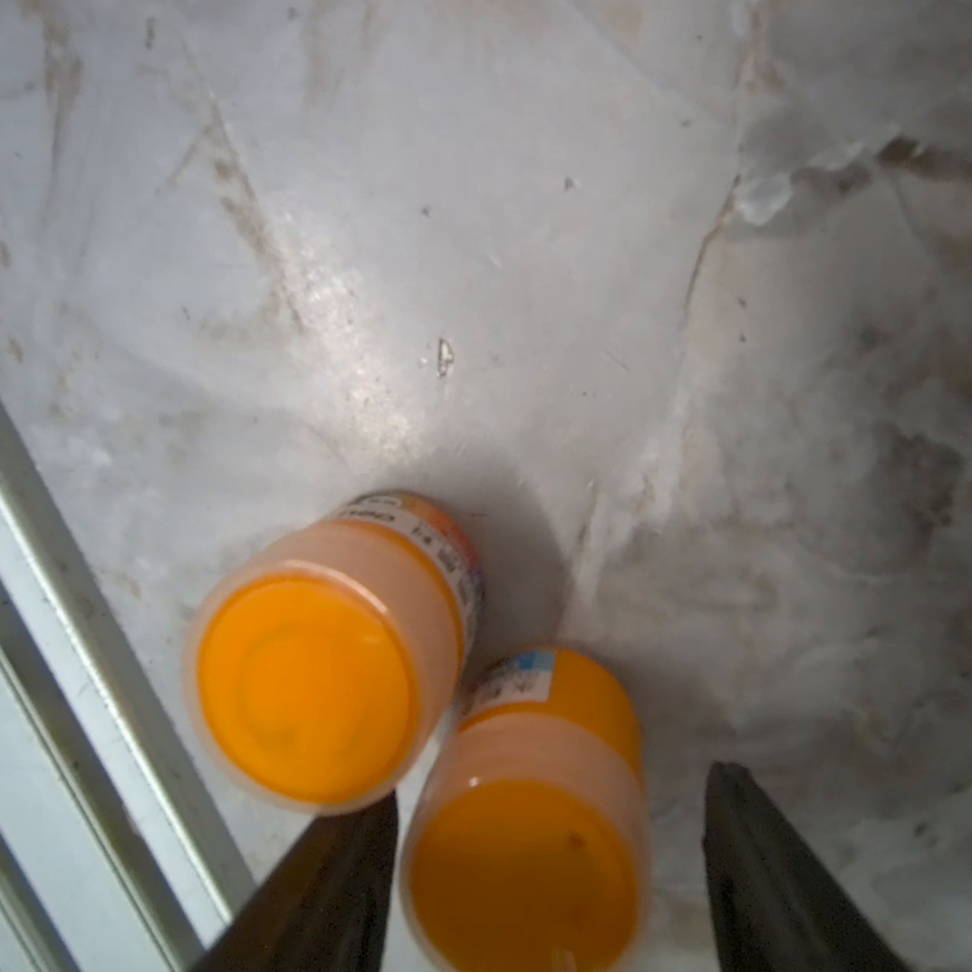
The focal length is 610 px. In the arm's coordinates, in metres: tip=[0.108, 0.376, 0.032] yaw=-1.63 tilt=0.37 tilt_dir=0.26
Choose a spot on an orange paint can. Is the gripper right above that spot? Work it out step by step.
Orange paint can: pixel (525, 869)
Spot straight below the gripper: (554, 796)
Gap right in the image ~ -0.001 m
Gap up in the image ~ 0.003 m
Image right, in the arm's axes = (cos(yaw), sin(yaw)) = (cos(-1.63), sin(-1.63)) = (-0.059, -0.998)
Image up, in the arm's axes = (-sin(yaw), cos(yaw)) = (0.998, -0.059)
Move = gap right * image right + gap up * image up = -0.001 * (-0.059, -0.998) + 0.003 * (0.998, -0.059) = (0.003, 0.001) m
New position = tip + move = (0.108, 0.376) + (0.003, 0.001) = (0.111, 0.377) m
Length of the move = sqrt(0.003**2 + 0.001**2) = 0.003 m
Lined up (within 0.02 m)? 0.003 < 0.02, so yes
